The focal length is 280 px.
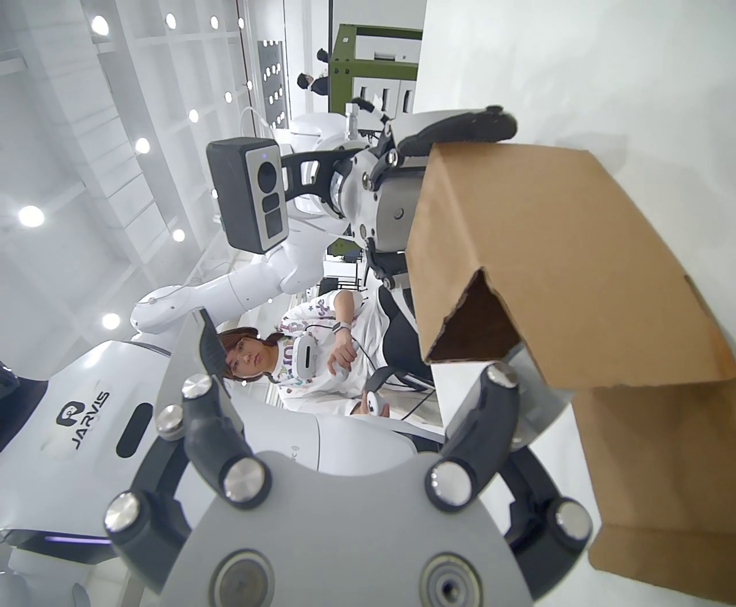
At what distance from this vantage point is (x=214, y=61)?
18.025 ft

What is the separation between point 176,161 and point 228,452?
21.293ft

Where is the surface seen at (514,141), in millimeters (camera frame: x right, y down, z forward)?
(115, -108, 193)

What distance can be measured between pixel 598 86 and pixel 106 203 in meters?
5.67

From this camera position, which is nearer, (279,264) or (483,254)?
(483,254)

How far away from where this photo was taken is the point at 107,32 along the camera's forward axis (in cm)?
352.7

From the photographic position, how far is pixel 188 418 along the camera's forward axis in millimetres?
71

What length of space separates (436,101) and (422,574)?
0.46 meters

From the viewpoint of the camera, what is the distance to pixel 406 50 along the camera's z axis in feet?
2.65

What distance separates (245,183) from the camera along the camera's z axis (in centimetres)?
15.2

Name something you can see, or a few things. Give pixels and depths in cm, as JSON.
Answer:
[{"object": "carton", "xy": [546, 259], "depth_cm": 8.4}]

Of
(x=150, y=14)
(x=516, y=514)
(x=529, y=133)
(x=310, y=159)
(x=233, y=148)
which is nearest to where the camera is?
(x=516, y=514)

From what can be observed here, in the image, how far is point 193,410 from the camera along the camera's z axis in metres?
0.07

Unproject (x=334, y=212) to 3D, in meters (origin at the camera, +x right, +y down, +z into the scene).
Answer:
(-0.023, -0.074, 0.265)

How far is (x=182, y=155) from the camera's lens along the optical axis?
5149 mm

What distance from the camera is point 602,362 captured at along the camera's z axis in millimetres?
64

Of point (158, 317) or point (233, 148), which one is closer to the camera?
point (233, 148)

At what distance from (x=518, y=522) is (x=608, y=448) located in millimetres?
81
